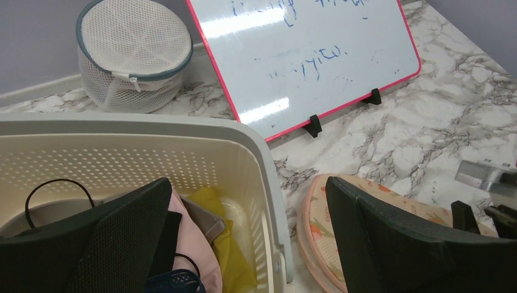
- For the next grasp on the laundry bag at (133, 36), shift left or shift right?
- Left for the laundry bag at (133, 36).
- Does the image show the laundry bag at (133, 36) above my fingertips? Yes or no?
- Yes.
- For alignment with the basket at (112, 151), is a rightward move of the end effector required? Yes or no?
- no
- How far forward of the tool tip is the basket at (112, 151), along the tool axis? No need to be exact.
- About 10 centimetres.
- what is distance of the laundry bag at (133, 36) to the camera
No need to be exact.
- About 41 centimetres from the camera.
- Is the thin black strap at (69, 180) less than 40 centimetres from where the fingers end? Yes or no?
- yes
